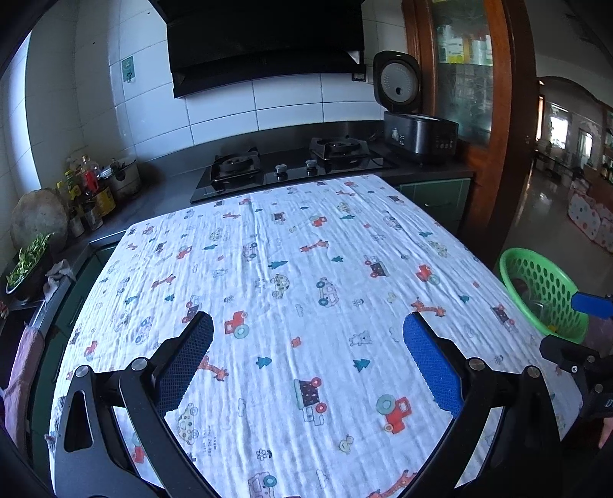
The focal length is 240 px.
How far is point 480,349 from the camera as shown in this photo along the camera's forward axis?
21.4 cm

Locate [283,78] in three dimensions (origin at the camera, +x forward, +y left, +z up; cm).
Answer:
(89.6, 11.6, 78.8)

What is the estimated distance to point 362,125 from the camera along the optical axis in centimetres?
110.1

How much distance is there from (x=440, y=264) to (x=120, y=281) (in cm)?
61.4

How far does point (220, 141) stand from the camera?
0.99m

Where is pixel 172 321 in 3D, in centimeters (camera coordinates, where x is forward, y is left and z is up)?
(29.6, 20.0, -11.0)

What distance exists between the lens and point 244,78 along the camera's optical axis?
0.81 meters

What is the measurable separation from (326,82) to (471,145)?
742 millimetres

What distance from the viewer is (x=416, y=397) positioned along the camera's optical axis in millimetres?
189

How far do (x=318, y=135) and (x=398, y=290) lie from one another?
98.9 centimetres

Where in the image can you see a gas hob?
[291,165]

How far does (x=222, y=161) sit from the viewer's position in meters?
0.88

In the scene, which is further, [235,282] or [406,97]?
[406,97]

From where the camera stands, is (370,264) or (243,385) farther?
(370,264)

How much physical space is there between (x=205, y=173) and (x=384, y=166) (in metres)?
0.73

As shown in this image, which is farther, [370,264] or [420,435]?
[370,264]

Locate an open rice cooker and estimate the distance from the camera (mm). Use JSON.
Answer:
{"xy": [418, 126], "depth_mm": 722}

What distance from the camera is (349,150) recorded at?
894mm

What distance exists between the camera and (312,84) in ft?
3.09
